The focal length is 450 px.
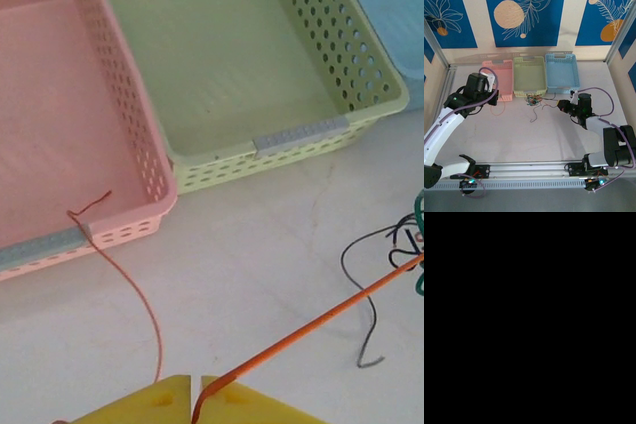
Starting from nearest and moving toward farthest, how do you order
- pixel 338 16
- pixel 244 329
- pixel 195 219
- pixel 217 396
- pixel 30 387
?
pixel 217 396 < pixel 30 387 < pixel 244 329 < pixel 195 219 < pixel 338 16

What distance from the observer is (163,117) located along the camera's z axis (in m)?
0.421

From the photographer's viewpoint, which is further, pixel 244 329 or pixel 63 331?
pixel 244 329

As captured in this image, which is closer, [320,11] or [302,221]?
[302,221]

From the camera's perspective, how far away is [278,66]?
1.531ft

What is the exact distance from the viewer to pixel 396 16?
520 millimetres

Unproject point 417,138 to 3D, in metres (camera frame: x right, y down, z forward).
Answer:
(0.206, -0.073, 0.466)

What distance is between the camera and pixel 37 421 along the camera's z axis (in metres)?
0.311

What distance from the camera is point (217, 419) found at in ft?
0.235

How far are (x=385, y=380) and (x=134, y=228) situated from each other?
0.780 feet

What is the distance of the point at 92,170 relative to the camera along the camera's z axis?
388 millimetres

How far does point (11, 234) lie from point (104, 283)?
0.085 metres

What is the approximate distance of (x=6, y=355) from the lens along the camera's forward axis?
0.324m

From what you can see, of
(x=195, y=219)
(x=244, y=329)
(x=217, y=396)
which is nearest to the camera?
(x=217, y=396)

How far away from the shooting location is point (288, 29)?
0.487 m

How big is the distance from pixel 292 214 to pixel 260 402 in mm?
340

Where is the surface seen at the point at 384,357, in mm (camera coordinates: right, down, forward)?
(142, 121, 373)

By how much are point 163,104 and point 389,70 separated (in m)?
0.197

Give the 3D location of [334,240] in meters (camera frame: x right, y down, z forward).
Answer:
(0.108, 0.026, 0.406)

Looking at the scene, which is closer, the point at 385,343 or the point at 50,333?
the point at 50,333

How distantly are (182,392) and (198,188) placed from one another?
1.045 ft

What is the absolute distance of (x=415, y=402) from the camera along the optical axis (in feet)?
1.191

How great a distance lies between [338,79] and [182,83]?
0.153 meters
